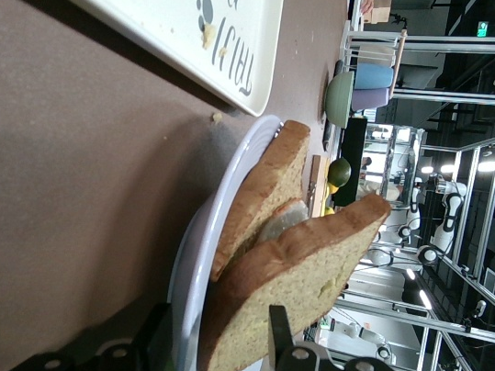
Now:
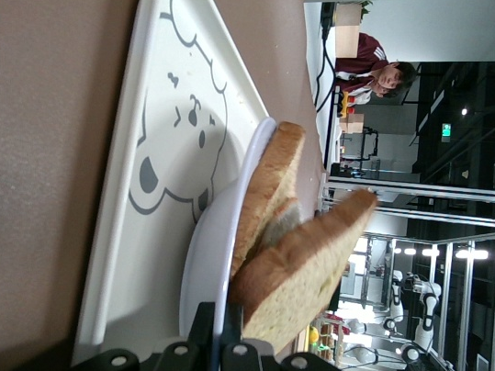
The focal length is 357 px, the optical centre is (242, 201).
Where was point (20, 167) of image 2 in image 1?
out of view
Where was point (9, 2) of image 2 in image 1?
out of view
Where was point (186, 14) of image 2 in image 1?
out of view
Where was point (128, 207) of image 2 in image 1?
out of view
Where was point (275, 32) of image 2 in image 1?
out of view
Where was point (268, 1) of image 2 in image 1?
out of view
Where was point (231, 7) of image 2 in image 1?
out of view
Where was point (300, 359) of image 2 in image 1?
on the gripper
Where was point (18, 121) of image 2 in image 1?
out of view
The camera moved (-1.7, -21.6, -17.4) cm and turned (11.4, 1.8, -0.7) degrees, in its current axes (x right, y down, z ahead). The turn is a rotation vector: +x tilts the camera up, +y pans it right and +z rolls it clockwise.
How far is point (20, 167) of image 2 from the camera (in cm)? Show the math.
In image 1: out of view, so can't triangulate
Depth by eye ≈ 10.0 cm
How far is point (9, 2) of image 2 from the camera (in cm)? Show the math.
In image 1: out of view, so can't triangulate
Depth by eye ≈ 9.2 cm
